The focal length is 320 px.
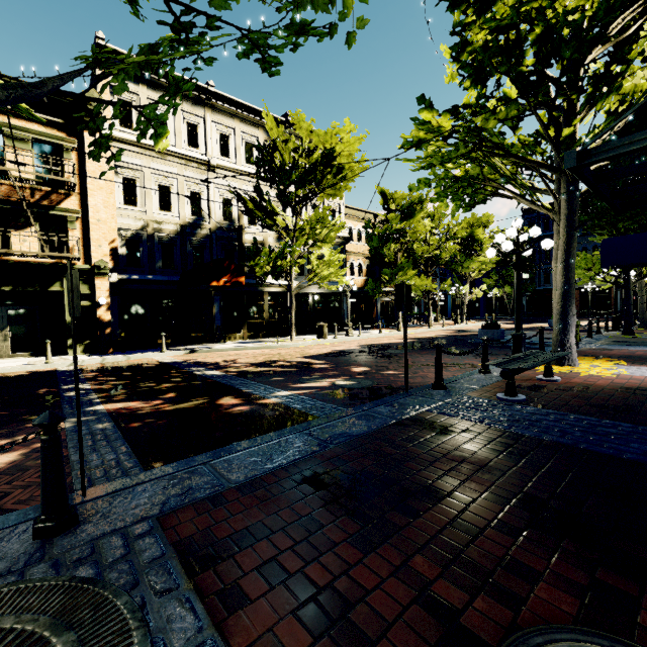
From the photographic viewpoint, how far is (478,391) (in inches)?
236

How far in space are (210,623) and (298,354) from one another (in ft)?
38.4

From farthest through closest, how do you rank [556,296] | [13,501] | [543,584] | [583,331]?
1. [583,331]
2. [556,296]
3. [13,501]
4. [543,584]

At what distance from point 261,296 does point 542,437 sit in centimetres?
1841

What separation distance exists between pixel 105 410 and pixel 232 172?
16943 mm

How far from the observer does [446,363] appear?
9.89 m

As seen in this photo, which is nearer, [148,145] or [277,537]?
[277,537]

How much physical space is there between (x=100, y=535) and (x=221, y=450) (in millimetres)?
1444

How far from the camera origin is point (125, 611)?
5.61 feet

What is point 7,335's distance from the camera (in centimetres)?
1345

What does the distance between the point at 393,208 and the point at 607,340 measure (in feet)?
46.7

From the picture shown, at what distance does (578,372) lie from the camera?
7.38 metres

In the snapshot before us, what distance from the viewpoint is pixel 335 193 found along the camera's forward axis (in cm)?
1752

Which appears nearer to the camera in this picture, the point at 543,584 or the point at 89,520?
the point at 543,584

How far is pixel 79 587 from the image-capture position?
6.14 feet

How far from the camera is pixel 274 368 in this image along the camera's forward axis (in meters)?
10.1

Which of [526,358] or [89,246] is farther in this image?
[89,246]

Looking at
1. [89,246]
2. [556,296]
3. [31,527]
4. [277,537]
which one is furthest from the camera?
[89,246]

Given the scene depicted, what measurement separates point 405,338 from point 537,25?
5.01 metres

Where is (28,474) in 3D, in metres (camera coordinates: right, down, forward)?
(-3.26, 1.67, 3.58)

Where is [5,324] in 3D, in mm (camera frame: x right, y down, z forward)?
(-13184, 21, 13414)

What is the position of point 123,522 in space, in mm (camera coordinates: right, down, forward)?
(-1530, 1522, 2479)

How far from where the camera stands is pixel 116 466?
3719 mm
